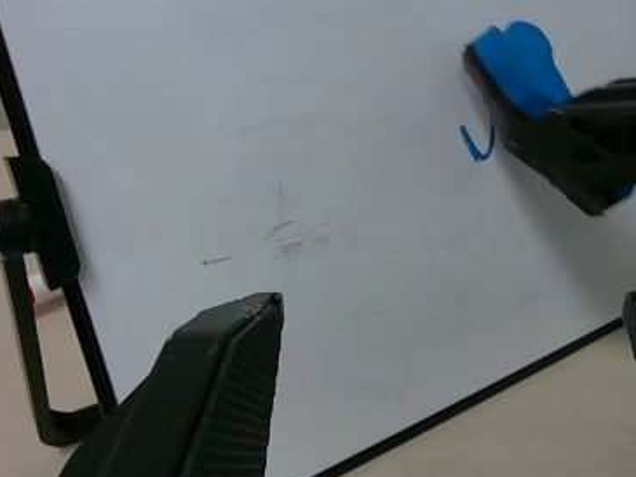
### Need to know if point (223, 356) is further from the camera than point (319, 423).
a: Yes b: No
b: No

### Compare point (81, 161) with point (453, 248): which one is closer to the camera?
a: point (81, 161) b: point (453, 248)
a: point (81, 161)

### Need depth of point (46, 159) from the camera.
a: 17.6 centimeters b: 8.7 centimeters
a: 17.6 centimeters

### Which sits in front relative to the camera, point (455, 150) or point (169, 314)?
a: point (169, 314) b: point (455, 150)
a: point (169, 314)

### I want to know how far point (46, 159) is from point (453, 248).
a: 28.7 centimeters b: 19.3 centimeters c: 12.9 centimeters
c: 12.9 centimeters

